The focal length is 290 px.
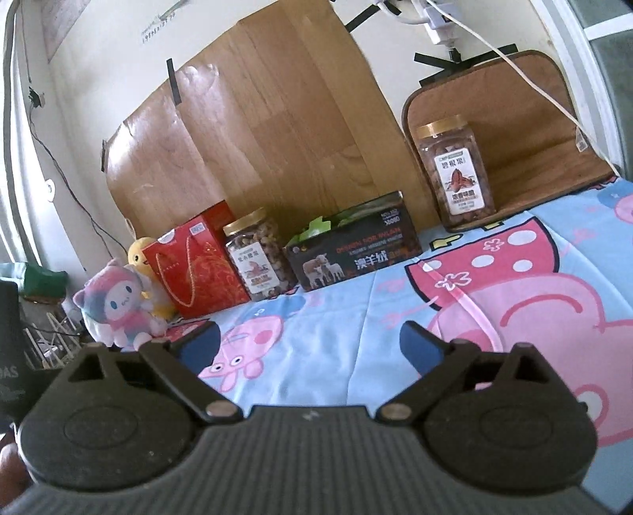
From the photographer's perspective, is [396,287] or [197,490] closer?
[197,490]

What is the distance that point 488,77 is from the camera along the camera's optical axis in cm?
38.5

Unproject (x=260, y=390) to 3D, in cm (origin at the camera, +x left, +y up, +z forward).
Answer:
(4.9, -14.1, 28.4)

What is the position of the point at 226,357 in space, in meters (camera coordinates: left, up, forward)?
(0.115, -0.144, 0.387)

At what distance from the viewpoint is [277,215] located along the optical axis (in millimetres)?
629

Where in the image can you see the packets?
(317, 227)

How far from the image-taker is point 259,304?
0.531 meters

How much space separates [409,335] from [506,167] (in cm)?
49.7

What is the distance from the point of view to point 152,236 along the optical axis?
0.744m

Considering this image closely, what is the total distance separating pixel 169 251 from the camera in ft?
1.853

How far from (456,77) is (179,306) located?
735mm

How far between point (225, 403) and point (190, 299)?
1.965ft

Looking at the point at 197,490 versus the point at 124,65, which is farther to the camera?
the point at 124,65

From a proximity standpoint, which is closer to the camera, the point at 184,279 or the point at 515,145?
the point at 515,145

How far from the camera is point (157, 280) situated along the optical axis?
62.3 centimetres

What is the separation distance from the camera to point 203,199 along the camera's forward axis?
659mm

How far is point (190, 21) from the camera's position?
0.483m

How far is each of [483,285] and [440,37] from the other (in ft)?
1.366
